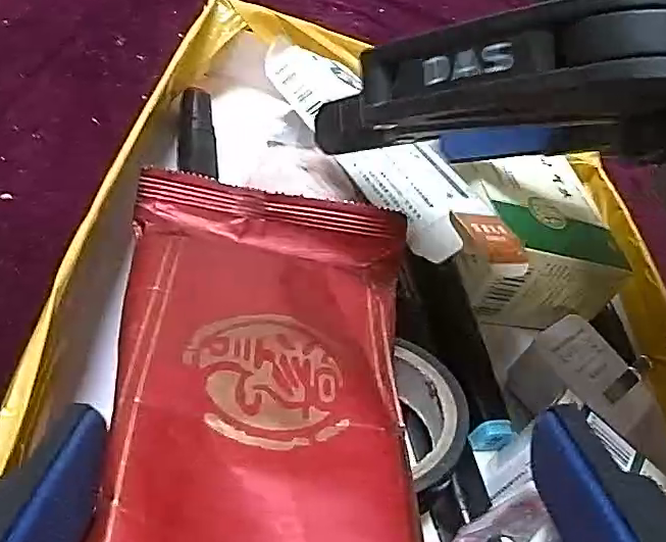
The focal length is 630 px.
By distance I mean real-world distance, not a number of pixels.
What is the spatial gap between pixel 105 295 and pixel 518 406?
144 millimetres

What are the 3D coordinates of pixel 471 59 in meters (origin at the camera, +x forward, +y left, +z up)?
(0.122, -0.029, 0.043)

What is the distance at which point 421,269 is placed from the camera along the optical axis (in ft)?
0.702

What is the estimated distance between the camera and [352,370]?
0.136m

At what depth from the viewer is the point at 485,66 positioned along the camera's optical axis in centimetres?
12.0

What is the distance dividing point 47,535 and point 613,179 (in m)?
0.434

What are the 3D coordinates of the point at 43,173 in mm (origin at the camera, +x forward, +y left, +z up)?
(207, 104, 35)

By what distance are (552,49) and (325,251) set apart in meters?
0.091

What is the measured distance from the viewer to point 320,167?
22.4 centimetres

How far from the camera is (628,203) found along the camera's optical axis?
40.0 centimetres

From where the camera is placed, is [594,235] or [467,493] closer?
[467,493]

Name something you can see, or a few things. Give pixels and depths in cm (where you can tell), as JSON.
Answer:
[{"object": "red foil packet", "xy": [259, 474], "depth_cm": 10.8}, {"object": "gold-walled box", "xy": [81, 269]}]

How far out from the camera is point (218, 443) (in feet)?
0.363

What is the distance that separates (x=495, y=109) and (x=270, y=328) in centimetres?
6.9

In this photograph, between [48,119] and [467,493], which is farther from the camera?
[48,119]

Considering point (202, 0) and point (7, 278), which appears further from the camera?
point (202, 0)

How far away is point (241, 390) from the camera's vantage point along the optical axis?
0.123 meters

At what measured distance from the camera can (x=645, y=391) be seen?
214 mm
